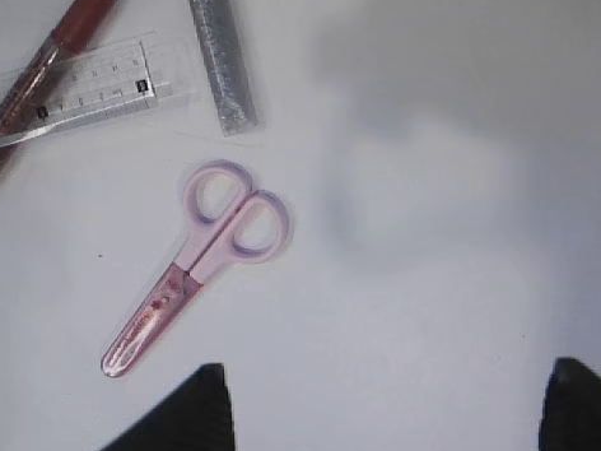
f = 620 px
(1) From fingertips to the red glue at (43, 69), what's the distance in mm? No need to be exact. Format: JSON
Solution: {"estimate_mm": 253}
(2) In this camera frame, is the silver glue at (218, 49) above or below where the gripper is pointing, i.e. should it move up or down? Format: JSON
Solution: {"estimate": "up"}
(3) Advance the TCP 400 millimeters along its approach direction: would it remain short of the ruler at (69, 93)? Format: JSON
Solution: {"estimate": false}
(4) How far does the camera sit from the silver glue at (218, 49) in mm? No need to be exact. Format: JSON
Solution: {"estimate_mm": 281}
(5) In the end effector frame, what up/down move lines me up with the ruler at (69, 93) in mm? No need to be exact. Format: JSON Positive means up.
Solution: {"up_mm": 18}
